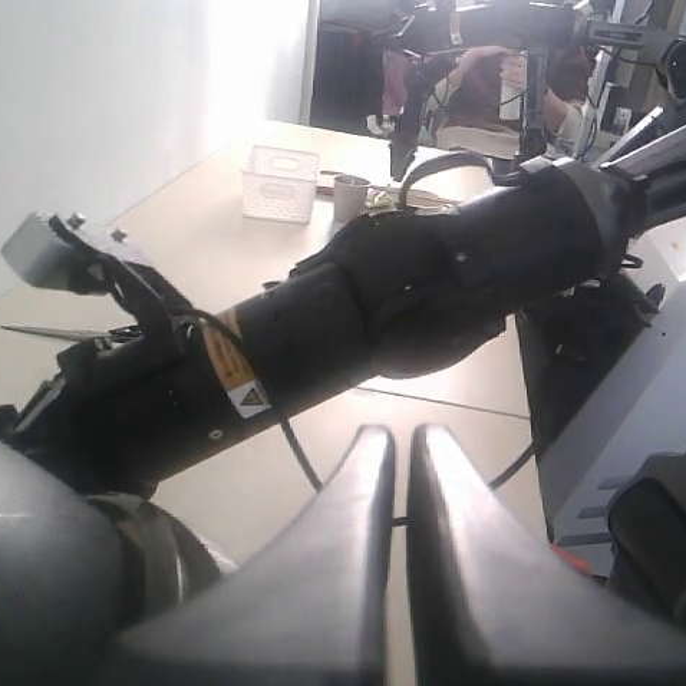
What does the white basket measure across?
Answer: 0.12 m.
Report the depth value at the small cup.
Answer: 1.27 m.
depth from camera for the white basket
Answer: 1.22 m.
